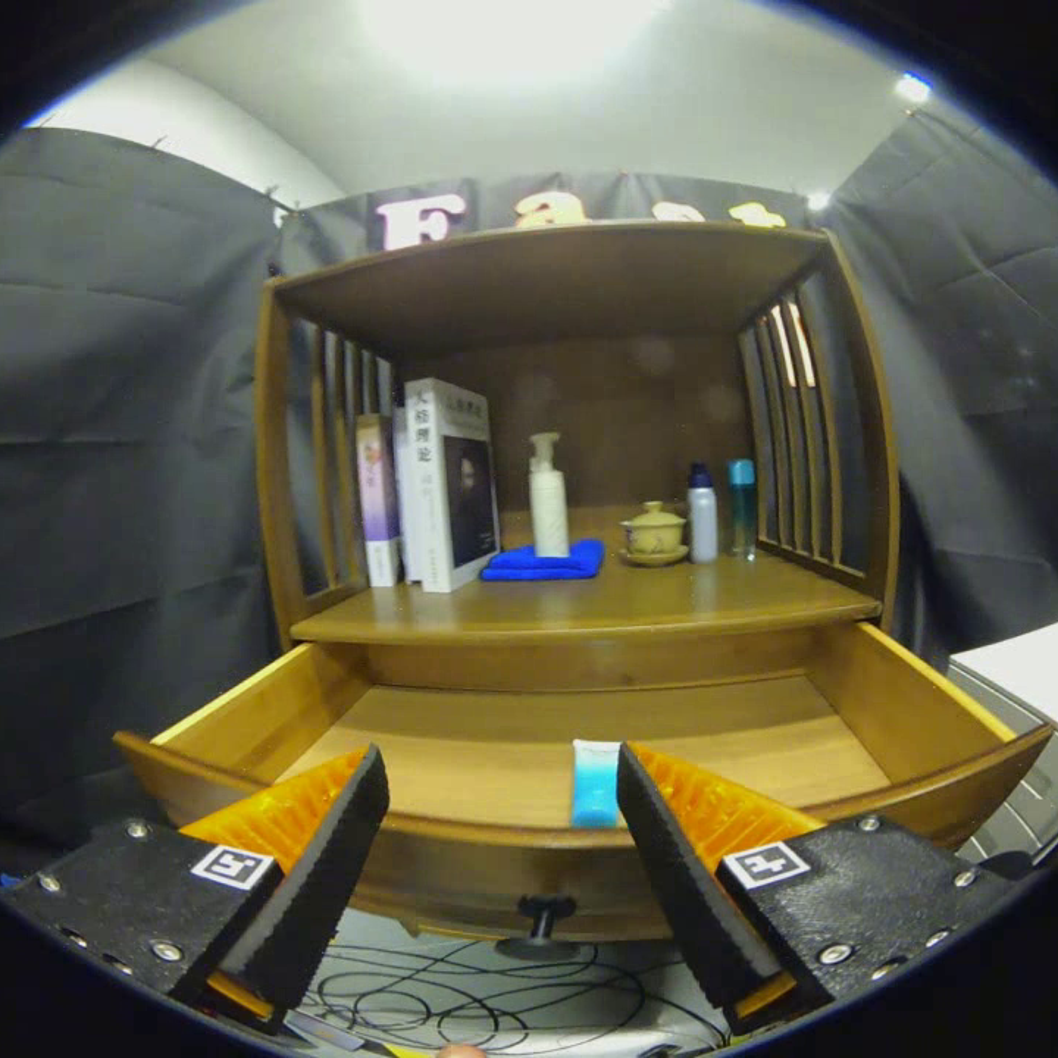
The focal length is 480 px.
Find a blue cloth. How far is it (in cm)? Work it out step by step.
Location: (516, 563)
Opposite edges: (488, 563), (602, 558)
Apparent span = √((602 - 488)² + (563 - 558)²) = 114 px
True span ≈ 13.9 cm
Depth = focal length × true span / apparent span = 480 × 13.9 / 114 = 58.5 cm
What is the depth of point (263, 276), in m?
1.064
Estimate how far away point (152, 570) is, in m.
0.789
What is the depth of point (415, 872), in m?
0.163
